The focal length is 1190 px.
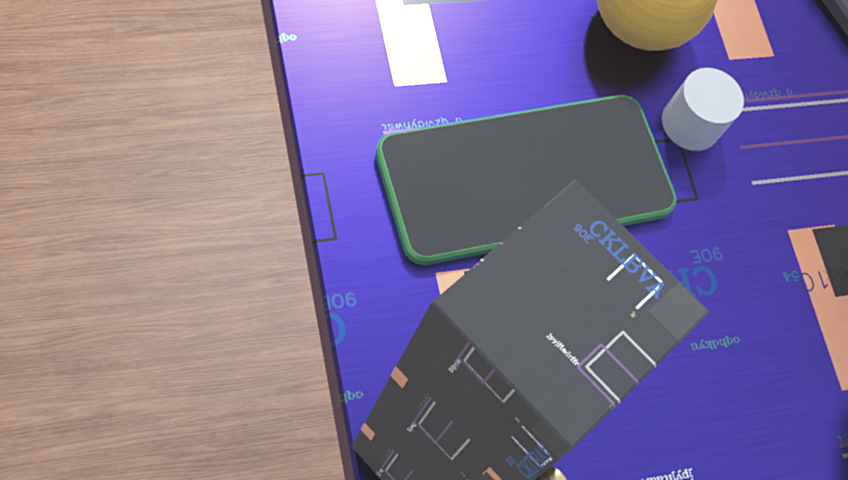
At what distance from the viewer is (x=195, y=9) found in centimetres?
152.6

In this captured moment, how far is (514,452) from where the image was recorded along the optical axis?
39.4 cm

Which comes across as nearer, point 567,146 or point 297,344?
point 567,146

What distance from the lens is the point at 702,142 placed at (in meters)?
0.63

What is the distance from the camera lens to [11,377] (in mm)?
1295

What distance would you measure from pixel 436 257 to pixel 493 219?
0.119 ft

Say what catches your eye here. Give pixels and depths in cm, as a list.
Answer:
- cylinder (702, 109): 61.1 cm

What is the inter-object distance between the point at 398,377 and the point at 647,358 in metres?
0.10

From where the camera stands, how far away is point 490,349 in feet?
1.20

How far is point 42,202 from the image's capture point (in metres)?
1.38

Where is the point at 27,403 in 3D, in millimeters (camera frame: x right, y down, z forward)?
(-430, 177, 1287)

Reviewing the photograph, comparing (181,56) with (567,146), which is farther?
(181,56)

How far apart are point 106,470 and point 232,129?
1.450 feet

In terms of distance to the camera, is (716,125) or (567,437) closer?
(567,437)

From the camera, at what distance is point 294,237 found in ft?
4.67

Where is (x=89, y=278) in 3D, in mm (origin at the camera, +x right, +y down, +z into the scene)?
(-382, 44, 1356)

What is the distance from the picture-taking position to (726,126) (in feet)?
2.02

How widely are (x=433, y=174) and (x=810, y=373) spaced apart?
21.4 centimetres
